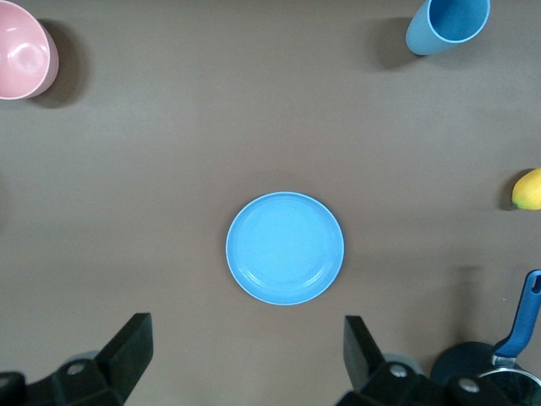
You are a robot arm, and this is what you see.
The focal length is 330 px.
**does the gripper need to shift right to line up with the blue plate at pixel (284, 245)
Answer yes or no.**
Yes

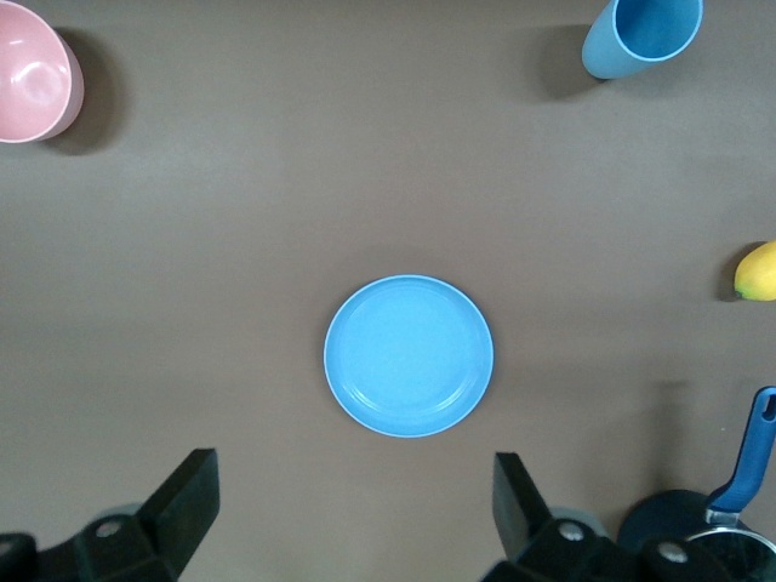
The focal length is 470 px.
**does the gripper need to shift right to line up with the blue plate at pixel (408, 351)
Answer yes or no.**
Yes

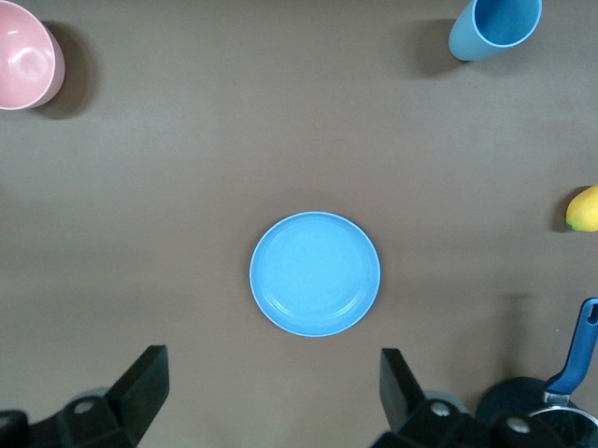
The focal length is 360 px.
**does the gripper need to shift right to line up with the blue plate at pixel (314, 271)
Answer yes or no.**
Yes

